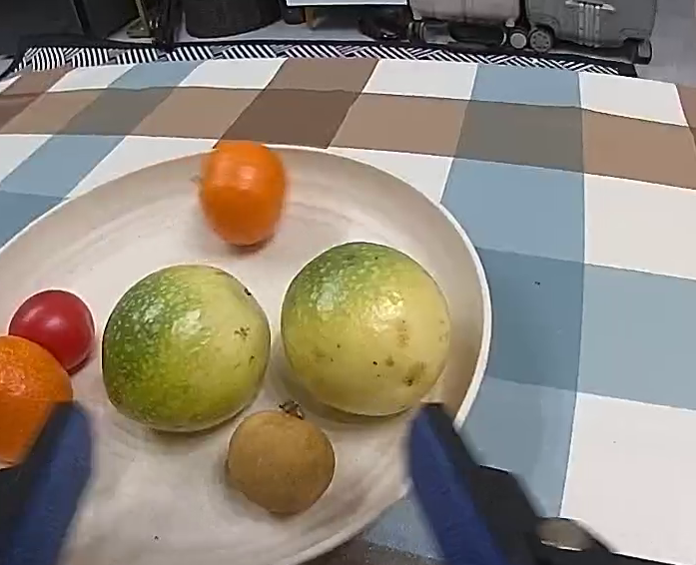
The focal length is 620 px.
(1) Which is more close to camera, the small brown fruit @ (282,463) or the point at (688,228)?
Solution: The small brown fruit @ (282,463), by the look of it.
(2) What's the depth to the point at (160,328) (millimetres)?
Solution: 174 mm or so.
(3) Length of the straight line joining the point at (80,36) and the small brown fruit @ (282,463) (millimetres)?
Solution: 2294 mm or so.
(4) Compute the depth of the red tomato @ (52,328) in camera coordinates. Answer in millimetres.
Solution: Close to 206 mm.
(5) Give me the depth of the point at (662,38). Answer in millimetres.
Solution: About 1639 mm from the camera.
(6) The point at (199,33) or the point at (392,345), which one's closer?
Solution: The point at (392,345) is the nearer one.
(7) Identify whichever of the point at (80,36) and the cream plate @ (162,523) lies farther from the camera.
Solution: The point at (80,36) is more distant.
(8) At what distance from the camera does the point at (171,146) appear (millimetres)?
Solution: Close to 361 mm.
